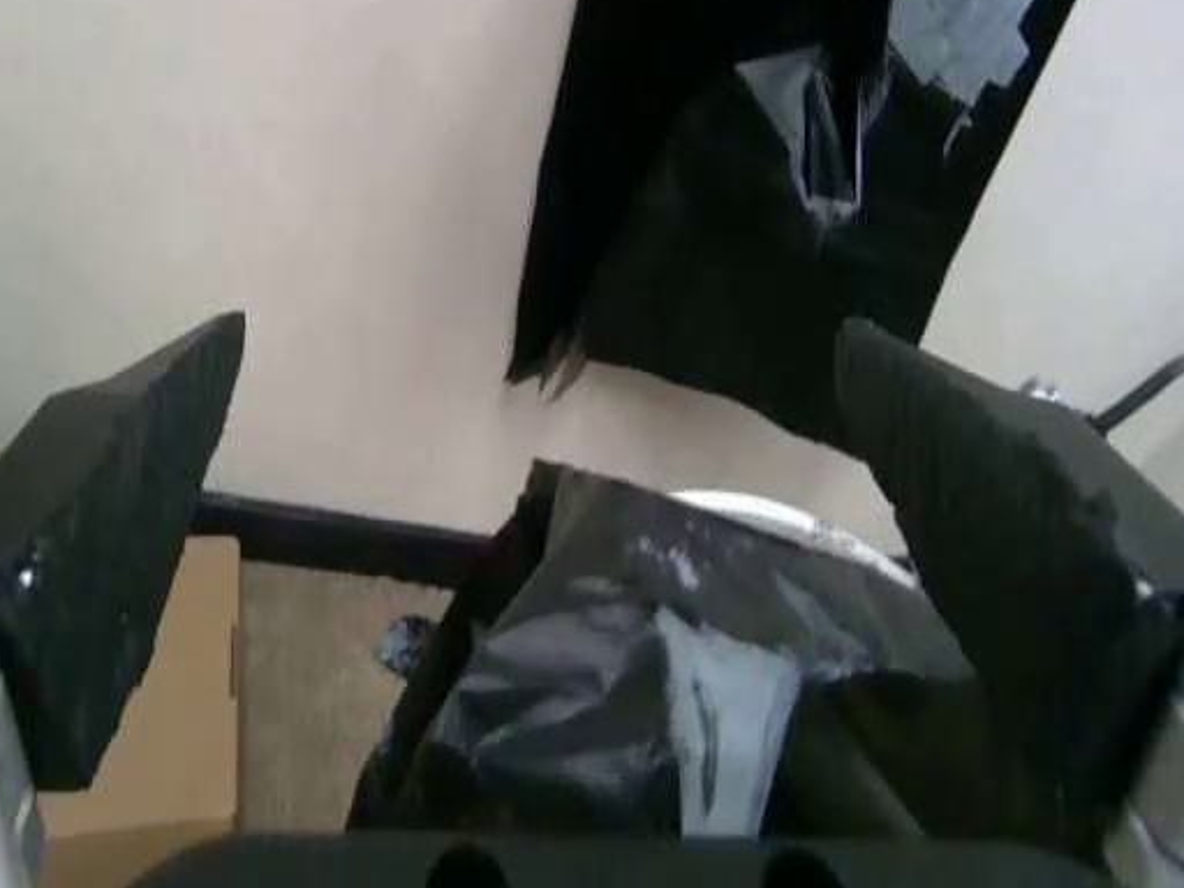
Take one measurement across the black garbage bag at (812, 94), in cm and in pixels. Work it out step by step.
Physical size ≈ 28.6 cm
Opposite edges: (570, 41), (1008, 138)
Size in the image = √((1008 - 570)² + (138 - 41)²) = 449 px
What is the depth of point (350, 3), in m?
0.497
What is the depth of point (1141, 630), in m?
0.072
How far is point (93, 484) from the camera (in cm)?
8.3
